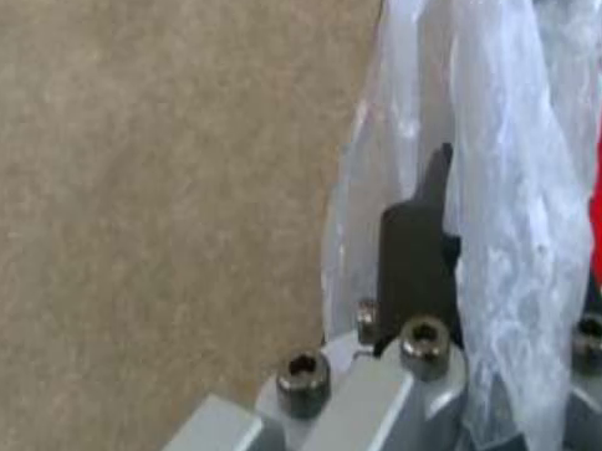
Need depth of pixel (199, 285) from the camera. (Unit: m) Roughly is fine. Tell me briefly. Pixel (199, 285) appears at a camera distance of 0.47 metres.
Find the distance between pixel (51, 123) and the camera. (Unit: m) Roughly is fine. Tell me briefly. Pixel (51, 123) lies at roughly 0.51 metres from the camera.
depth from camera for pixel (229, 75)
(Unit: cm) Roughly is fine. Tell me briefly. The distance from the camera to pixel (229, 75) is 53 centimetres.
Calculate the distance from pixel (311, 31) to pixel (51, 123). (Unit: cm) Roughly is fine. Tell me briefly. Pixel (311, 31) and pixel (51, 123) sit about 22 centimetres from each other.
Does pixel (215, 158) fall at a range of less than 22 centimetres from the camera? Nope
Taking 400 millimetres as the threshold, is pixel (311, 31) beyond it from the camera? Yep
